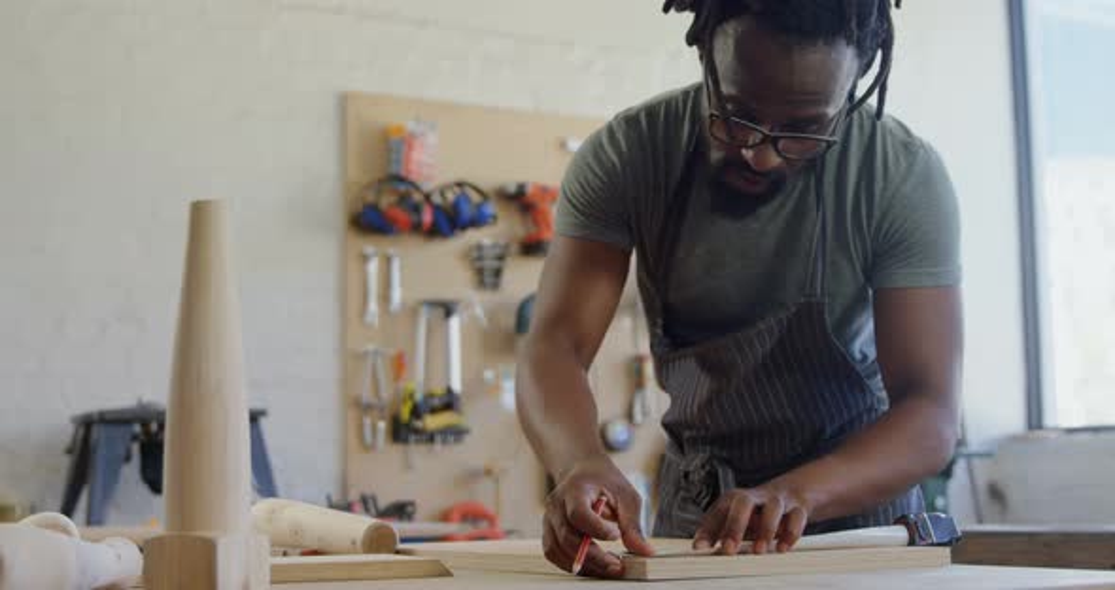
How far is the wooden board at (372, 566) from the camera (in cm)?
133.5
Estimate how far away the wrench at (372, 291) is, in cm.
518.8
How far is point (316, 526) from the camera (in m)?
1.72
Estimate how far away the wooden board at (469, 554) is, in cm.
151.6
